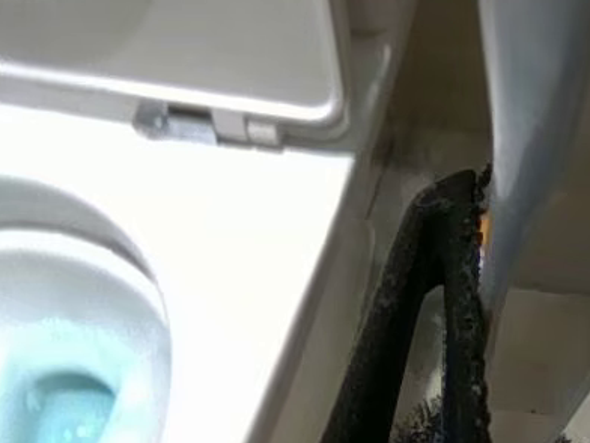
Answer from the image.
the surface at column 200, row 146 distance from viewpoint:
639 mm.
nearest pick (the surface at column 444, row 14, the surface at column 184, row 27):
The surface at column 184, row 27.
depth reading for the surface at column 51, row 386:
775 mm.
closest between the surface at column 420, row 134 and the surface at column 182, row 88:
The surface at column 182, row 88.
